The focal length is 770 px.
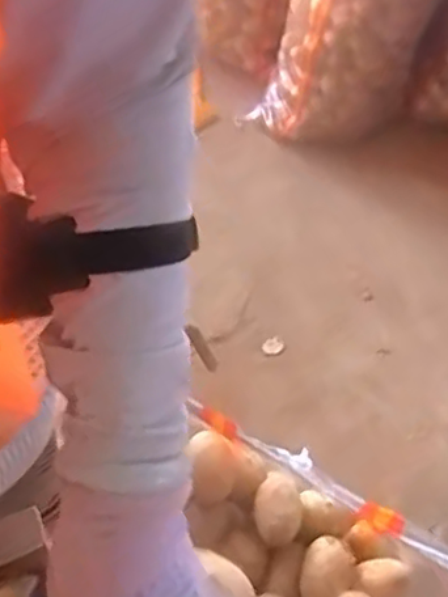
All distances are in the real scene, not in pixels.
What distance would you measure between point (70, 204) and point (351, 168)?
1.230 meters

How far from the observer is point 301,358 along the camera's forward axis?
4.489 ft

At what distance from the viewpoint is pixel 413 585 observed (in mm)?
688

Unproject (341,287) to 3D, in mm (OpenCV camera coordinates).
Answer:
(220, -23, 1438)

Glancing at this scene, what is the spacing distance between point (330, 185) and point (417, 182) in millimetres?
182

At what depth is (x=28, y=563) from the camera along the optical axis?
17.53 inches

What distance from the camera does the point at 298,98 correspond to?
59.38 inches

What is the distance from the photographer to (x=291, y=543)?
705 mm

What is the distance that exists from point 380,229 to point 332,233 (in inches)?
4.09

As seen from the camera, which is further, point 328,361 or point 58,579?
point 328,361

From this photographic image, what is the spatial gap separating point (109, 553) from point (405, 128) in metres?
1.344

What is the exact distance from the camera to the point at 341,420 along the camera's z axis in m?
1.320

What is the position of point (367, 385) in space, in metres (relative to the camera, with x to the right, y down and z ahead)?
(0.251, 0.150, 1.352)

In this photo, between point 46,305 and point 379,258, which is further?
point 379,258

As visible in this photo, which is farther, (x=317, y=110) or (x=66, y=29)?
(x=317, y=110)

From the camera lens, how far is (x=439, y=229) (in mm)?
1513

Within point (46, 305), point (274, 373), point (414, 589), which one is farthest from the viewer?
point (274, 373)

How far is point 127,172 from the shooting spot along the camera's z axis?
1.160ft

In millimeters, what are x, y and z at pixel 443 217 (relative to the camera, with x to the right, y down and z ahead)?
(442, -163, 1526)

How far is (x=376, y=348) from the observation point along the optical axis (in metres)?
1.387

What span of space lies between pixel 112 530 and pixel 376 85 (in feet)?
3.778

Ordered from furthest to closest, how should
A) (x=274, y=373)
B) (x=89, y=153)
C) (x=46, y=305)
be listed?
(x=274, y=373)
(x=46, y=305)
(x=89, y=153)

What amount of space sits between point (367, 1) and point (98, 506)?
1103 mm
